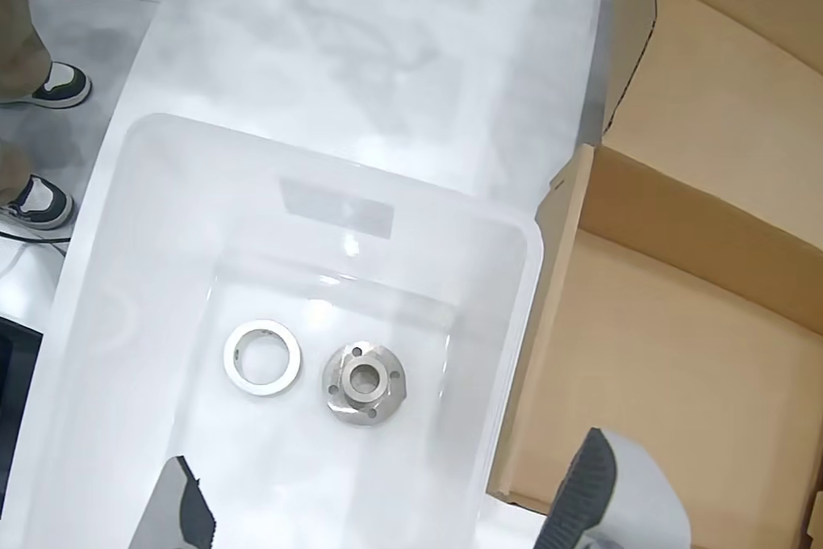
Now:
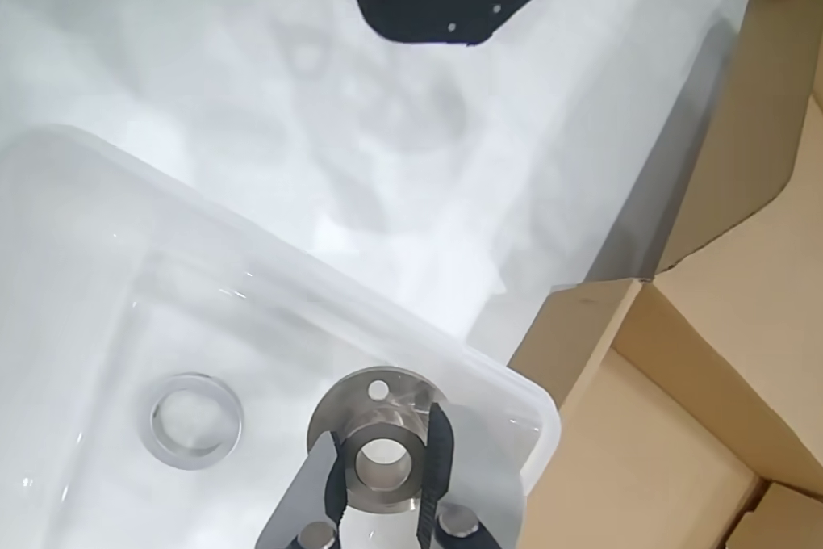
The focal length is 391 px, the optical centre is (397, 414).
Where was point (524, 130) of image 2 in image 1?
[477, 102]
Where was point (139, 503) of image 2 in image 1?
[231, 438]
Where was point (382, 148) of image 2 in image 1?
[372, 140]
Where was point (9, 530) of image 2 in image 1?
[131, 474]
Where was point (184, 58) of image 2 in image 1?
[231, 120]
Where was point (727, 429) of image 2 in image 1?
[769, 288]
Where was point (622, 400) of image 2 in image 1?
[648, 289]
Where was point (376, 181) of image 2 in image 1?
[373, 162]
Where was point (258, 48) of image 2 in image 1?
[277, 102]
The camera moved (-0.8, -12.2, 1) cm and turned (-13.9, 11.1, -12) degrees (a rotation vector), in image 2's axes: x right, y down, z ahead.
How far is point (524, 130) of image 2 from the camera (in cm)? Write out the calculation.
Match in image 1: (477, 102)
Lens distortion: too large to triangulate
Depth by eye: about 22.3 cm
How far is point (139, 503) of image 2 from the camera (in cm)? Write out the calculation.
Match in image 1: (231, 438)
Lens distortion: small
Corrected for the turn = (231, 438) rotated by (13.9, -11.1, 12) degrees = (135, 291)
Disparity in y = 291 - 503 = -212 px
Pixels from centre = 291 - 414 = -123 px
Depth = (focal length * move down - pixels from centre * move ahead) / disparity = (391 * (-12.2) - (-123) * 1) / (-212) = (-4770.2 - (-123)) / (-212) = -4647.2 / (-212) = 21.9 cm
